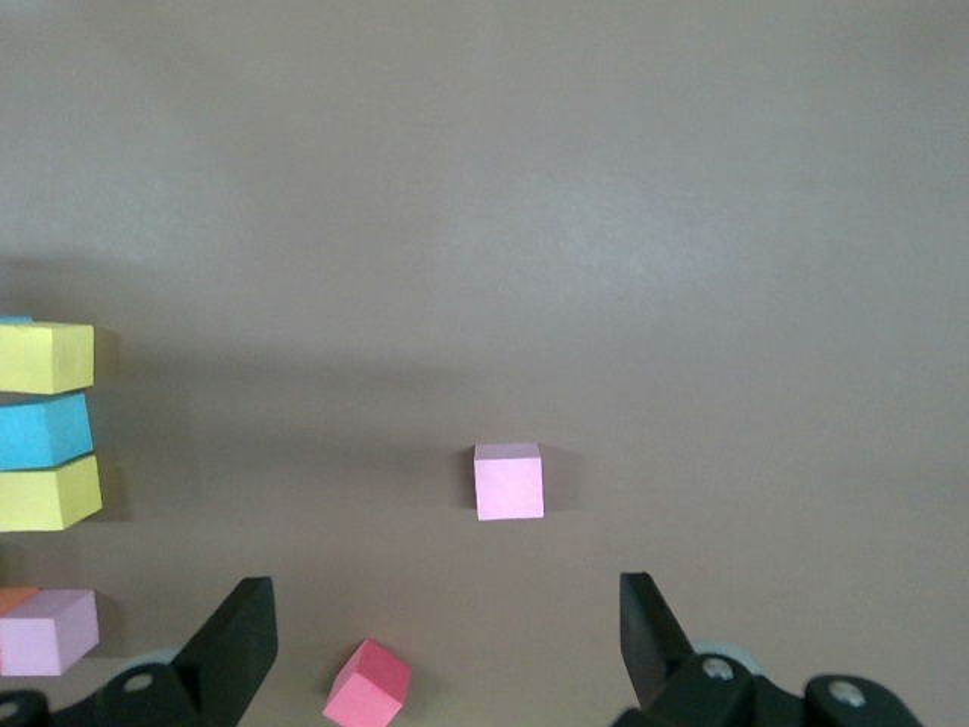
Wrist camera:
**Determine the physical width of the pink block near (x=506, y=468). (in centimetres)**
6.1 centimetres

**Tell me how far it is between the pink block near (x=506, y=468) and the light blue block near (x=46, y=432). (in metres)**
0.441 metres

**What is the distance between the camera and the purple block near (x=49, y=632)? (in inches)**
22.9 inches

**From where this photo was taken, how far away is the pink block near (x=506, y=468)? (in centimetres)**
55.1 centimetres

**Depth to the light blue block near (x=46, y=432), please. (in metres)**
0.554 metres

